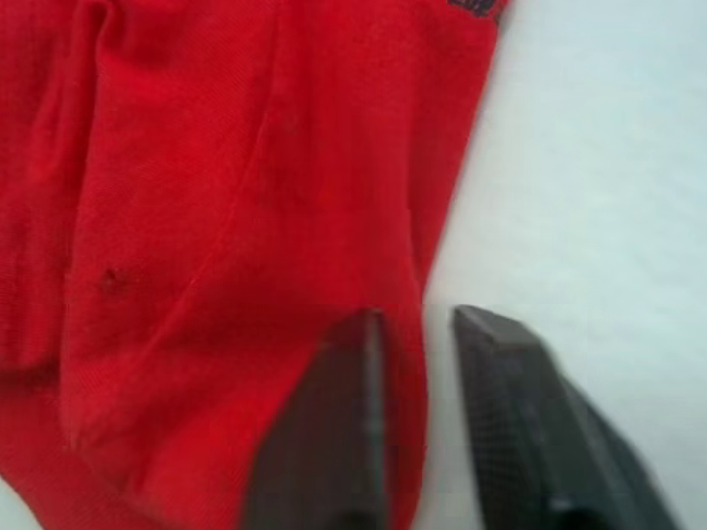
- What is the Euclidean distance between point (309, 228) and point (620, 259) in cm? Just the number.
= 5.3
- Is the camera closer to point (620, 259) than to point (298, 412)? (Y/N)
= N
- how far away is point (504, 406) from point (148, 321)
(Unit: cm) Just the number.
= 5.9
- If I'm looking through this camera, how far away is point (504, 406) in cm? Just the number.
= 7.0
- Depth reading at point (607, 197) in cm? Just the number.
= 10.0
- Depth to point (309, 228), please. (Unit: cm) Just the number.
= 9.9
